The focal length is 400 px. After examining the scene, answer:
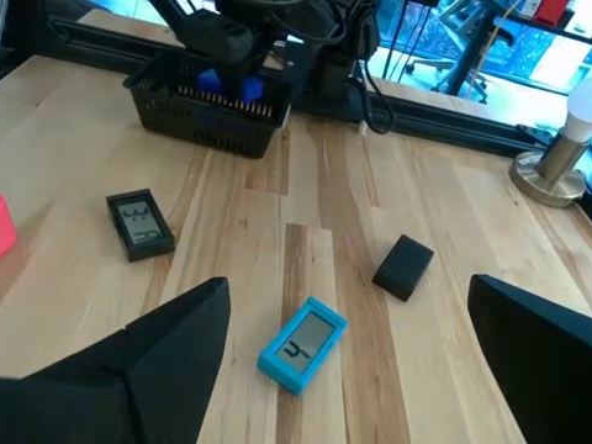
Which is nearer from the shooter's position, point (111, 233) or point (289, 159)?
point (111, 233)

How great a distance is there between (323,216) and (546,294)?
237 millimetres

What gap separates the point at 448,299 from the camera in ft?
1.15

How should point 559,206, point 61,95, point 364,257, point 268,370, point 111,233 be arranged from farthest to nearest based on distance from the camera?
point 559,206 > point 61,95 > point 364,257 > point 111,233 > point 268,370

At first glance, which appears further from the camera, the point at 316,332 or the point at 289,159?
the point at 289,159

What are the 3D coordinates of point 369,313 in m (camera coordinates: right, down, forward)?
(0.060, 0.075, 0.322)

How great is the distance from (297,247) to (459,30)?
2939mm

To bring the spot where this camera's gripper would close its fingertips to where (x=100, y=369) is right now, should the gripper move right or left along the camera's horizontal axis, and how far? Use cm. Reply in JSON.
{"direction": "left", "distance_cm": 4.6}

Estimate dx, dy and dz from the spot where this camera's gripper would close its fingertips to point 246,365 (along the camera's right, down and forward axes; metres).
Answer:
(-0.050, 0.078, 0.162)

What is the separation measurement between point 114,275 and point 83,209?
0.08 metres

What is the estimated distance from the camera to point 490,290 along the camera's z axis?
0.09m

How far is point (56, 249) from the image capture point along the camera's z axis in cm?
30.6

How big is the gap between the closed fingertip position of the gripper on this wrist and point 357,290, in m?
0.23

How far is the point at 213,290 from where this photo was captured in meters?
0.10

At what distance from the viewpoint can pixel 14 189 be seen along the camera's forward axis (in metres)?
0.34

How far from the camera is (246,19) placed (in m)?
0.35

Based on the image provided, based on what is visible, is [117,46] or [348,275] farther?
[117,46]

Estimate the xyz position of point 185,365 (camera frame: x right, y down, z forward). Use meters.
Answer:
(-0.021, 0.028, 0.079)

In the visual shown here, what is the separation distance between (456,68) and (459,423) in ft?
8.94

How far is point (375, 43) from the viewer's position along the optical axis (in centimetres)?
50.0

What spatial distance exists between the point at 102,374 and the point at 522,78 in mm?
4028

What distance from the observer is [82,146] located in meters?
0.40

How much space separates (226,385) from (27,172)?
10.11 inches

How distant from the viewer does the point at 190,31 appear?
1.051 ft

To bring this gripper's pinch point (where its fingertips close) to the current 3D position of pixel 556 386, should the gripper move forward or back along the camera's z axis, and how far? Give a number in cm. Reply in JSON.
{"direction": "back", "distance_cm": 3.7}

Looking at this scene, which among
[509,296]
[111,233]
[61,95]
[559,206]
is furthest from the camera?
[559,206]

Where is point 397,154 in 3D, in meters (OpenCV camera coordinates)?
(0.134, -0.088, 0.518)
